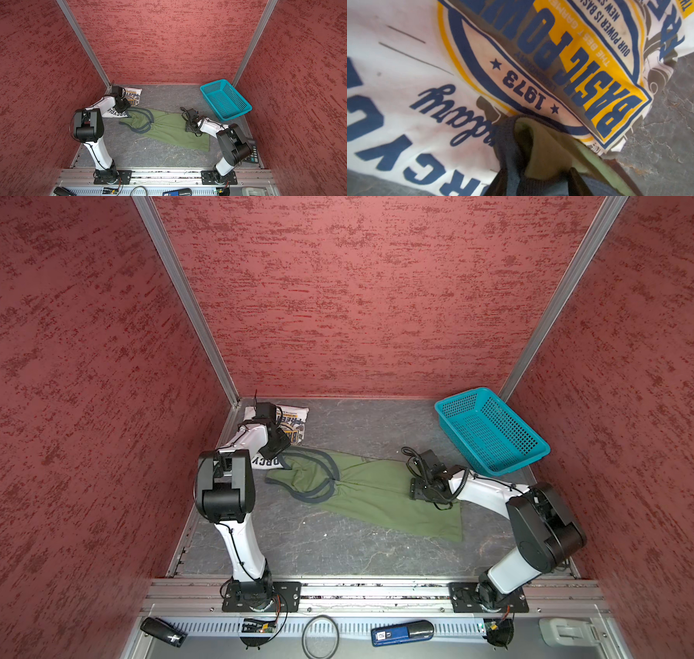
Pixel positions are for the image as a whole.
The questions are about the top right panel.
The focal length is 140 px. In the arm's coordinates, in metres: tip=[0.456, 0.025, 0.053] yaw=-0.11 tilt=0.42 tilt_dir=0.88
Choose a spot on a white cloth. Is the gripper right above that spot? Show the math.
White cloth: at (403, 80)
Where the gripper would land: (530, 159)
Error right in the picture ≈ -0.075 m
Error up in the picture ≈ 0.060 m
Picture right, in the arm's axes = (cos(yaw), sin(yaw)) = (cos(-0.11), sin(-0.11)) = (0.994, -0.110)
Picture up, in the arm's axes = (-sin(yaw), cos(yaw)) = (0.110, 0.994)
Move = error right × picture right + error up × picture up = -0.075 × (0.994, -0.110) + 0.060 × (0.110, 0.994) = (-0.068, 0.068) m
Goal = tip + move = (0.456, 0.025) + (-0.068, 0.068) = (0.388, 0.093) m
Length of the move = √((-0.068)² + 0.068²) = 0.096 m
Lined up (within 0.02 m)? 0.096 ≥ 0.02, so no
